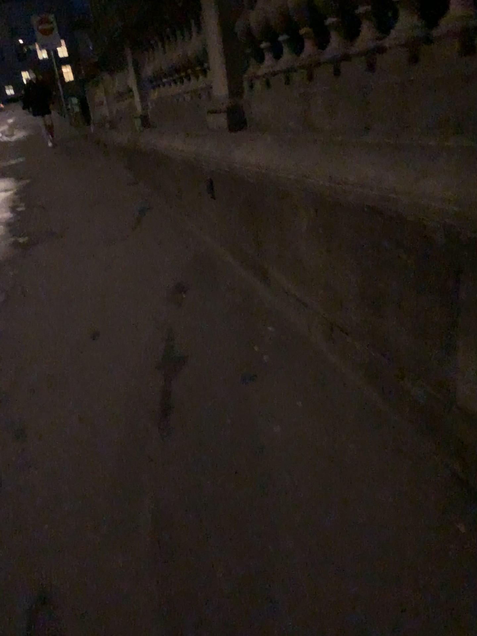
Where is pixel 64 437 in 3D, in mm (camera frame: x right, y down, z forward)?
(-691, 505, 2109)

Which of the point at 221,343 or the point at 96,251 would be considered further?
the point at 96,251

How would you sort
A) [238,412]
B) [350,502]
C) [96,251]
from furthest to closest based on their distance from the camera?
1. [96,251]
2. [238,412]
3. [350,502]

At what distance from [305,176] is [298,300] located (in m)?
0.64

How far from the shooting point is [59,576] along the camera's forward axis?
1.54m

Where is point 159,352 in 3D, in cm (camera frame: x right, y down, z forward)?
(-39, 21, 262)

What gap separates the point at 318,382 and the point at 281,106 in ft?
4.69

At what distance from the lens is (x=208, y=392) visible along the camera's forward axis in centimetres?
225

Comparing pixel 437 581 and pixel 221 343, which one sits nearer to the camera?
pixel 437 581

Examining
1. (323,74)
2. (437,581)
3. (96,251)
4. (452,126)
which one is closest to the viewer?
(437,581)

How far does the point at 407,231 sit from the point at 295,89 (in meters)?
1.28

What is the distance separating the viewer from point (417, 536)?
1.49 metres

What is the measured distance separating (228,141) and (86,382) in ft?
5.66

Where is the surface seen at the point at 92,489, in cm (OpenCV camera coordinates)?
(-50, 62, 183)

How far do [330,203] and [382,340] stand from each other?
553 millimetres

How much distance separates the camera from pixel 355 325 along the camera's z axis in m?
2.07

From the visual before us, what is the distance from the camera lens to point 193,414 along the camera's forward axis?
2.13 m

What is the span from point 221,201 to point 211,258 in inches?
18.1

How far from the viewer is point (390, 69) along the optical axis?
1.89 metres

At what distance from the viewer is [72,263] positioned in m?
4.08

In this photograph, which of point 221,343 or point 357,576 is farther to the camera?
point 221,343

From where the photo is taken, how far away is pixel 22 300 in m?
3.52

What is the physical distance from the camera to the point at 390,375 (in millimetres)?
1912
